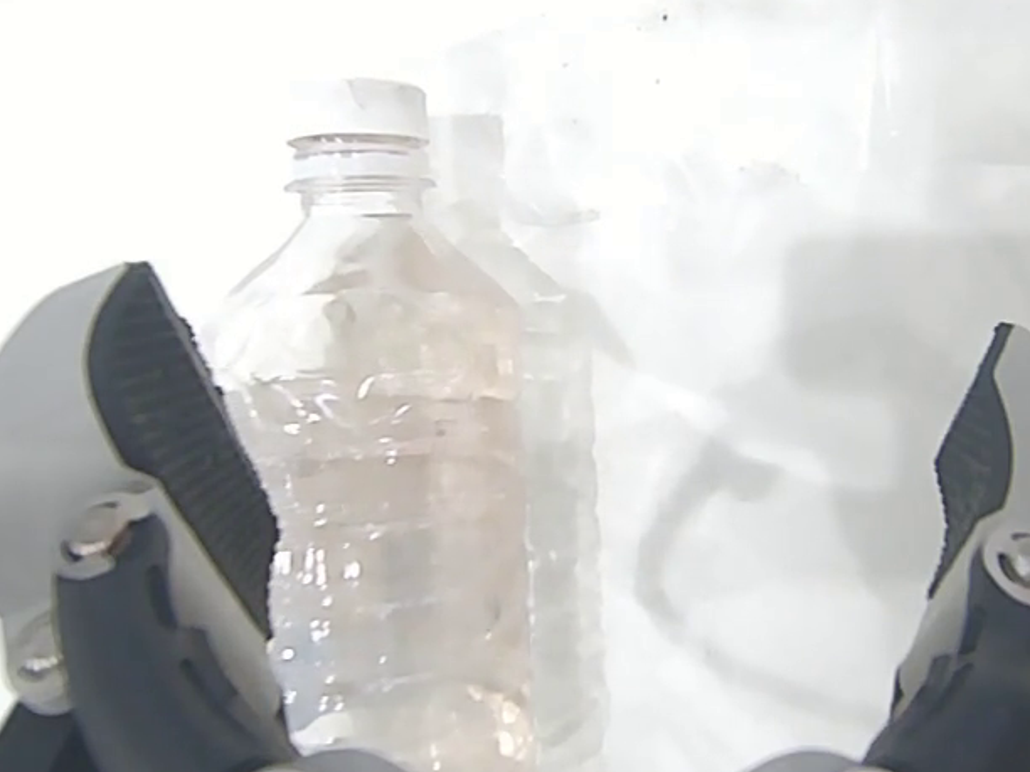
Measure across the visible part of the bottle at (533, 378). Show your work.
Real span ~ 16.4 cm
Edge pixels: (486, 116), (601, 748)
Apparent span = sqrt((601 - 486)**2 + (748 - 116)**2) = 642 px
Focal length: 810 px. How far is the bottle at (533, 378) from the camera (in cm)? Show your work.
Depth = focal length * real span / apparent span = 810 * 16.4 / 642 = 20.7 cm
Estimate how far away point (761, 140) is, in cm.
18.0
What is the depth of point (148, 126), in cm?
22.6
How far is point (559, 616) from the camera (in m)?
0.21
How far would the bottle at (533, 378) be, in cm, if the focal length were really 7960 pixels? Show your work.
Depth = focal length * real span / apparent span = 7960 * 16.4 / 642 = 203.3 cm
